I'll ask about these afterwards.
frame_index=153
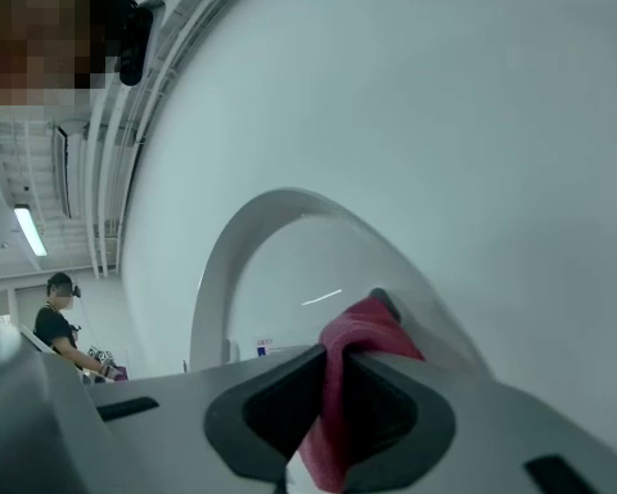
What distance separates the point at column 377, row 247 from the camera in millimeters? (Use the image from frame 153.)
Looks like 178 mm.
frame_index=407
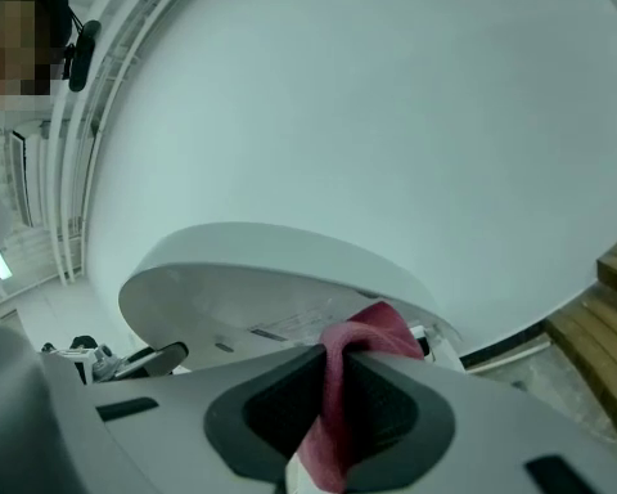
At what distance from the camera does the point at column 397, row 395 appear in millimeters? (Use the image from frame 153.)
Depth: 55 mm.
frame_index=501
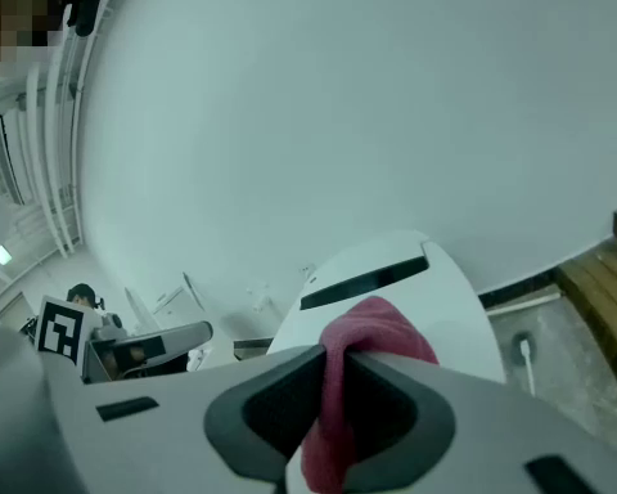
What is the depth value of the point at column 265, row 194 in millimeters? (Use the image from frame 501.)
About 709 mm.
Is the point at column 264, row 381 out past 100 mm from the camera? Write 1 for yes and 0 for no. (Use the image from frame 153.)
0
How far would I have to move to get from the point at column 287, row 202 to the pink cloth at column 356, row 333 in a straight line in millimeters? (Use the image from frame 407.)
About 650 mm.
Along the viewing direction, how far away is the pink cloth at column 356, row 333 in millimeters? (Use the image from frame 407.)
100 mm or so.
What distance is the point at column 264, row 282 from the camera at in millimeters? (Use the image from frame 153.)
Its depth is about 270 mm.
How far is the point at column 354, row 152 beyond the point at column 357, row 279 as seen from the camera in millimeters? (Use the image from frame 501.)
About 151 mm further away.
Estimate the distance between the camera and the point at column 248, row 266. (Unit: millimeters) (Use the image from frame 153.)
About 297 mm.
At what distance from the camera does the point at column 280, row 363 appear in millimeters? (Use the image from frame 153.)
I'd estimate 79 mm.
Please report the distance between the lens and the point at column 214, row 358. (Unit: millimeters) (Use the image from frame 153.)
It's about 292 mm away.
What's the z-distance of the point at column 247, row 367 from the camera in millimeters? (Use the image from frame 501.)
It's roughly 75 mm from the lens.
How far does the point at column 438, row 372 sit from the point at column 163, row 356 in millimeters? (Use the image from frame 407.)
About 280 mm, straight-line.
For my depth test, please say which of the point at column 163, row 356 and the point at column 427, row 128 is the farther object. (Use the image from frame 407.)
the point at column 427, row 128
